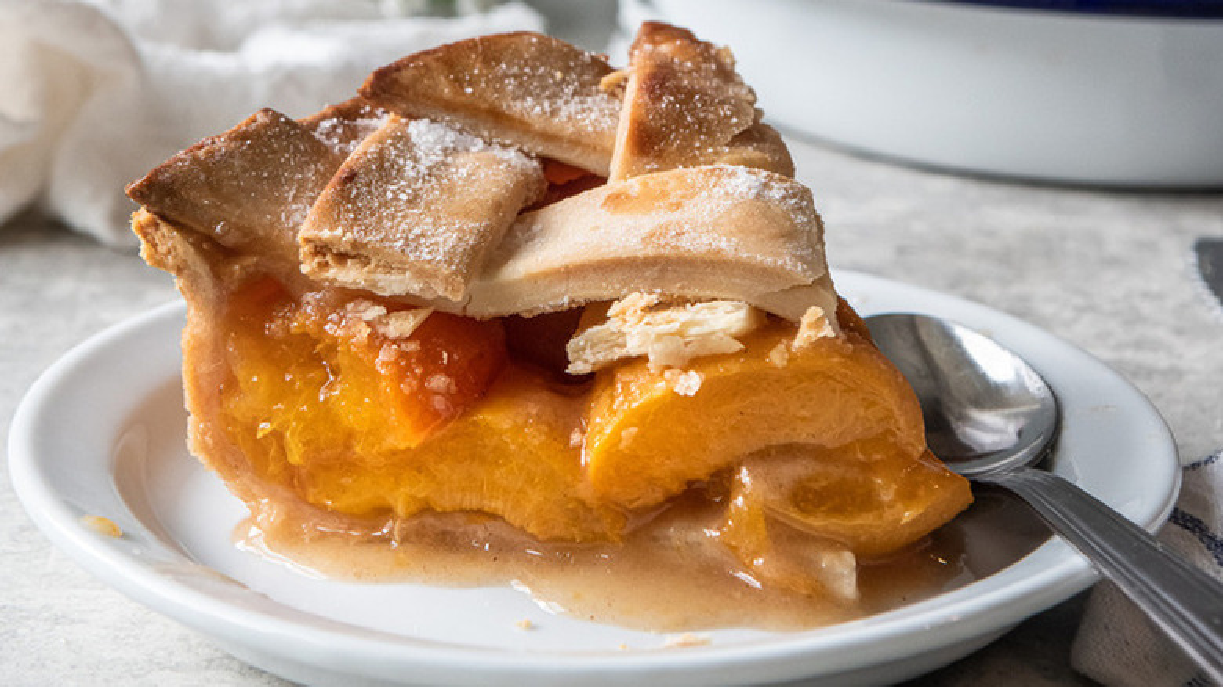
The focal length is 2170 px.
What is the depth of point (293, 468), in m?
0.300
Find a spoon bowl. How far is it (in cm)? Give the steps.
Location: (969, 392)
Edges: (875, 316), (1041, 457)
Span in the image = √((1041 − 875)² + (457 − 316)²) = 218 px
Real span ≈ 3.2 cm
Depth = focal length × real span ÷ span in the image = 2170 × 3.2 ÷ 218 = 31.9 cm
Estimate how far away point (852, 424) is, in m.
0.282
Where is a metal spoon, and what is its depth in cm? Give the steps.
Location: (1018, 436)
Edges: (889, 317), (1222, 684)
Span in the image = √((1222 − 889)² + (684 − 317)²) = 496 px
Real span ≈ 7.0 cm
Depth = focal length × real span ÷ span in the image = 2170 × 7.0 ÷ 496 = 30.6 cm
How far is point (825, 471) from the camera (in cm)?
28.4
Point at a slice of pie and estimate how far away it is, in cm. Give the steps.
Location: (537, 319)
Edges: (129, 193), (963, 482)
Span in the image = √((963 − 129)² + (482 − 193)²) = 883 px
Real span ≈ 11.8 cm
Depth = focal length × real span ÷ span in the image = 2170 × 11.8 ÷ 883 = 29.0 cm
